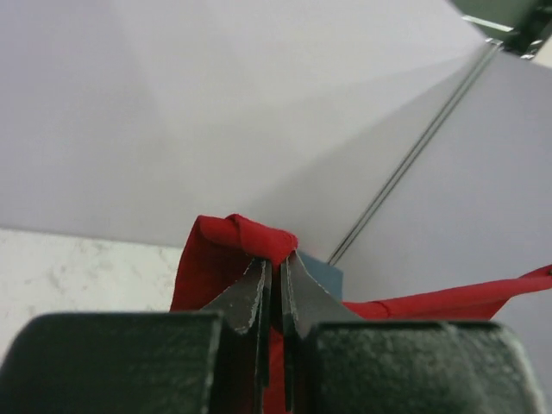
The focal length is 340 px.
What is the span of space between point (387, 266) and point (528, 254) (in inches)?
16.57

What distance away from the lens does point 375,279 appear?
3.918ft

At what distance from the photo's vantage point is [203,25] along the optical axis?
0.69m

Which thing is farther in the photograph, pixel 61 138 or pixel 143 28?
pixel 61 138

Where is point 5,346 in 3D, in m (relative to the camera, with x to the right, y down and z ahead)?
(-0.506, 0.254, 0.615)

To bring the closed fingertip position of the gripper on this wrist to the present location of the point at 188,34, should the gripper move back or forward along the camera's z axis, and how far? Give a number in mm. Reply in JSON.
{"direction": "forward", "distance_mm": 544}

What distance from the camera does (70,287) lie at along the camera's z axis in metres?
0.77

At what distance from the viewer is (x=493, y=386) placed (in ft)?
0.10

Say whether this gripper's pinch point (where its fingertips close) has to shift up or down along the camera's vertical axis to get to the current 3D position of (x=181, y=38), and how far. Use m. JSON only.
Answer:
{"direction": "up", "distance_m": 0.370}

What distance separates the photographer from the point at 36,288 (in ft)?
2.38

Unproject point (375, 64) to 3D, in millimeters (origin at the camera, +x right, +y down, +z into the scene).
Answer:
(252, -383, 892)

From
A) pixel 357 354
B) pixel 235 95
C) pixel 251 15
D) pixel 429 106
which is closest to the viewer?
pixel 357 354

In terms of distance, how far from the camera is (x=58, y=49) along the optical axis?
0.63 m

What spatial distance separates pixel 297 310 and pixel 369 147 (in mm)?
1060

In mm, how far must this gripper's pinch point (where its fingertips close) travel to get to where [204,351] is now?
118

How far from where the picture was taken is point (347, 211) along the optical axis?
1.23m

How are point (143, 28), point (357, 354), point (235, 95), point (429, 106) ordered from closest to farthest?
point (357, 354) → point (143, 28) → point (235, 95) → point (429, 106)

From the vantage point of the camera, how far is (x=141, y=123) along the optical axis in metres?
0.77

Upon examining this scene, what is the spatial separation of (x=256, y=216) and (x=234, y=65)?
1.556 feet

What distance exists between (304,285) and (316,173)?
0.98m

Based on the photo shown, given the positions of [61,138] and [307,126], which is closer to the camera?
[61,138]

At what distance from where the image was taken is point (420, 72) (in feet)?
3.16

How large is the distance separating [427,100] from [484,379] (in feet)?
3.77

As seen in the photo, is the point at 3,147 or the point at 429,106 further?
the point at 429,106

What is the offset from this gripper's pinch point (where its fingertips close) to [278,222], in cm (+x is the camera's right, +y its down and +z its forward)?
(-0.8, 2.8, 98.9)

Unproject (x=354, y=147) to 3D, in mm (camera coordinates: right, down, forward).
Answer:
(230, -191, 1052)

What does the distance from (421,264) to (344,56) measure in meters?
0.66
